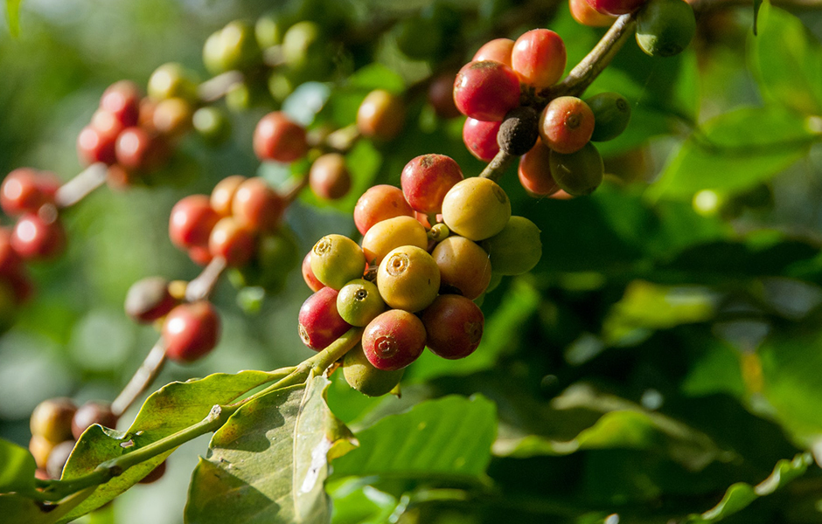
3D distance between the cluster of coffee cherries @ 414,270 and the green coffee cherry @ 514,247: 2.4 cm
width of the green coffee cherry @ 514,247 in scene: 1.3 cm
the red coffee cherry @ 321,320 - width: 1.2 cm
the cluster of coffee cherries @ 414,270 span across: 4.8 cm
